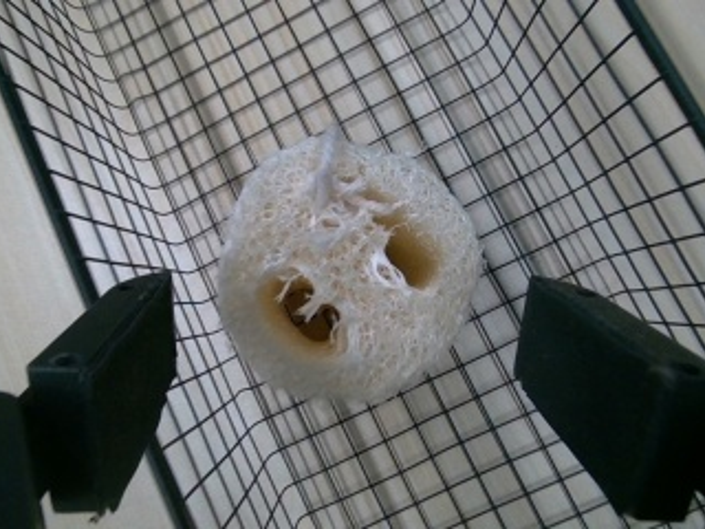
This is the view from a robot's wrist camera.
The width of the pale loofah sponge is 5.8 centimeters.
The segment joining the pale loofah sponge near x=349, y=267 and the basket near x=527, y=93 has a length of 12.6 centimeters.
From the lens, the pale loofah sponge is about 10.8 centimeters away.
